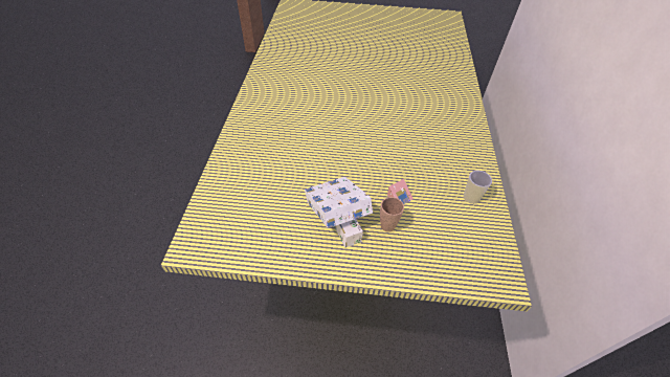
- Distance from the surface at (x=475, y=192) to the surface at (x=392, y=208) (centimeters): 21.4 cm
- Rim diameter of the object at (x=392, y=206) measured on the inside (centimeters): 4.7 cm
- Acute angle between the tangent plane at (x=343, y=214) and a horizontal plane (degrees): 63°
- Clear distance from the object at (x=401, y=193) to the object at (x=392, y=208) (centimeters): 4.8 cm
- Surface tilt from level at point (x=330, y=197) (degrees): 27°
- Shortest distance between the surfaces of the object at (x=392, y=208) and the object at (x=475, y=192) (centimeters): 19.0 cm
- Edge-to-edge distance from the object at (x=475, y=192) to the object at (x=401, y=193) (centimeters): 13.0 cm
